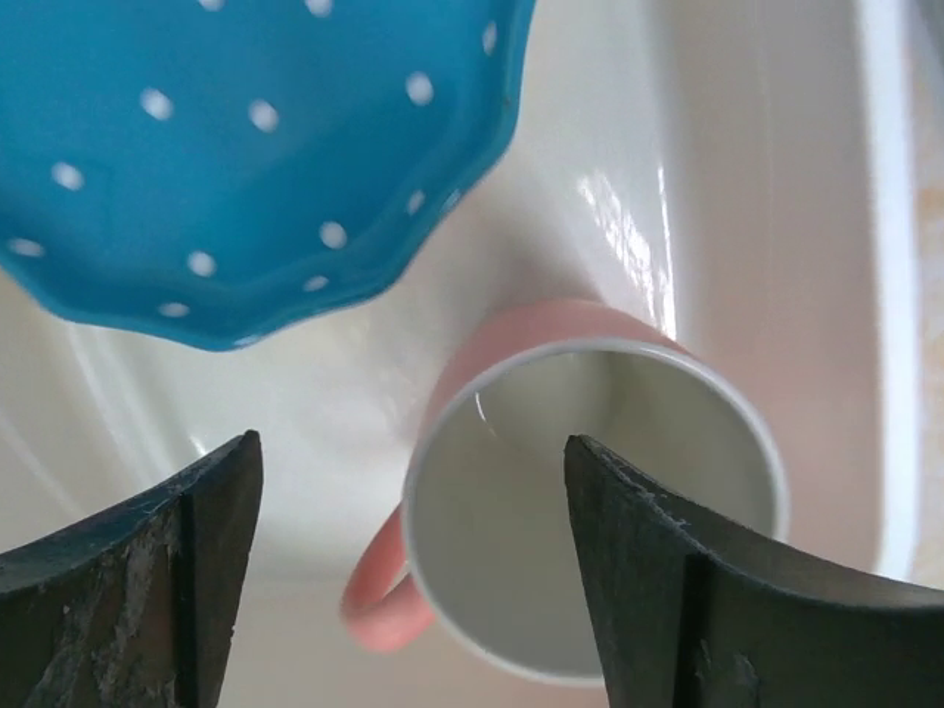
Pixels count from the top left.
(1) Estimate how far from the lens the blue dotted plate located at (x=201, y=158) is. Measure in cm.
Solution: 19.2
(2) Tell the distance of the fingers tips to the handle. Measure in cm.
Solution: 4.8
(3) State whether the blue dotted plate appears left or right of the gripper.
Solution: left
